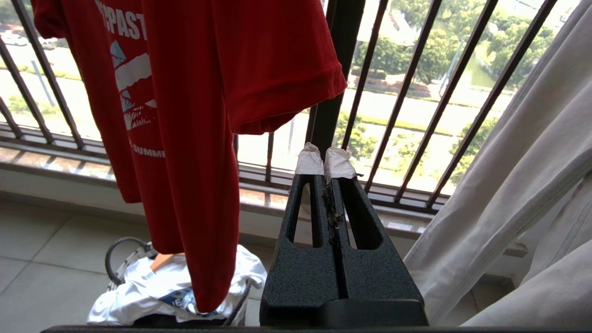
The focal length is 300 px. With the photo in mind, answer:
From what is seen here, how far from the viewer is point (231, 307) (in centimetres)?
73.3

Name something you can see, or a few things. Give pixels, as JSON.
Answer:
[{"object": "laundry basket", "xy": [121, 258]}]
